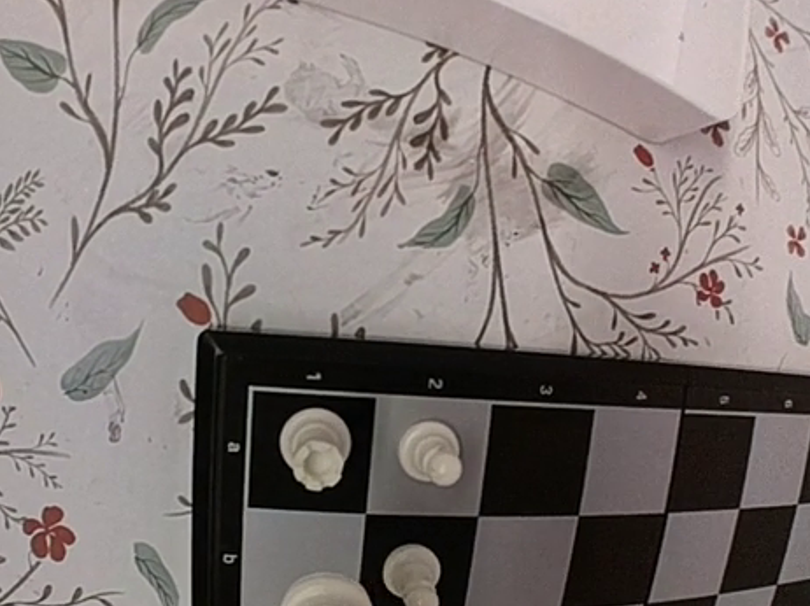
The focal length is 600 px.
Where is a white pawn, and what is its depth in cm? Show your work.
Position in the image: (430, 442)
Opposite edges: (398, 453), (460, 453)
Apparent size = 460 - 398 = 62 px
True size: about 1.6 cm
Depth = focal length * true size / apparent size = 600 * 1.6 / 62 = 15.5 cm
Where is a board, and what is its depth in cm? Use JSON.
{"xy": [653, 536], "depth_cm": 16.1}
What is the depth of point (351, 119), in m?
0.161
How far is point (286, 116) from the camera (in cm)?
16.1
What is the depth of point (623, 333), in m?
0.171
